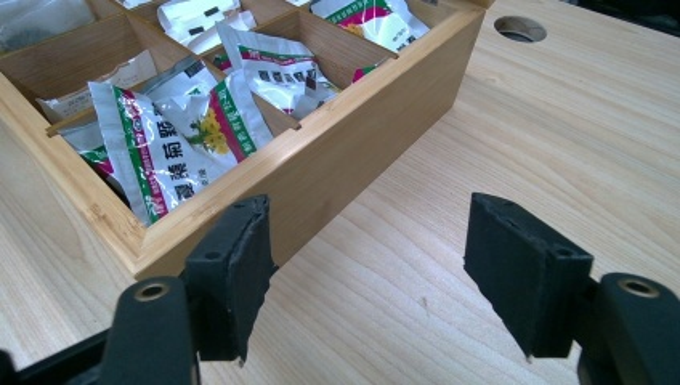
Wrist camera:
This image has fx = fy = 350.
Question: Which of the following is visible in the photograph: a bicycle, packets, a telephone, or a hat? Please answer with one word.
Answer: Packets

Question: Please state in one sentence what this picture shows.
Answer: The picture shows a compartmented wooden box of small packets on a light wooden table, with the two dark fingers of a gripper in the foreground.

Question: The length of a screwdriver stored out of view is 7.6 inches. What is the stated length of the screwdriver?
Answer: The stated length of the screwdriver is 7.6 inches.

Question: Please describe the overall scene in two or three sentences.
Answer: A wooden box divided into compartments rests on a light wood-grained tabletop and holds several small packets, some of them silver with green and magenta stripes. Two dark gripper fingers extend into view from the lower part of the image. A round hole is visible in the tabletop near the upper right.

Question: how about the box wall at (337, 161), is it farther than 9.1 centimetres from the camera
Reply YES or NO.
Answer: YES.

